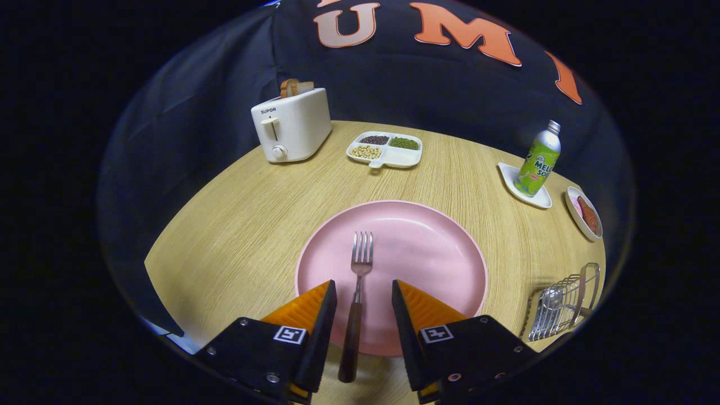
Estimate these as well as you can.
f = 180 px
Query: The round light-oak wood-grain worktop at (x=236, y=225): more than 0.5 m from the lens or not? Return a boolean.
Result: False
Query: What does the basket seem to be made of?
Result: Metal wire
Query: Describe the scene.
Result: A gripper with orange and black fingers reaches over a light wood table, where a fork rests on a pink plate. Around it are a white toaster with bread, a divided dish of beans, a green bottle on a small white dish, another small dish of food and a wire basket. Behind the table is a dark cloth with large orange and pale letters.
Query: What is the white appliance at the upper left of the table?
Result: A toaster
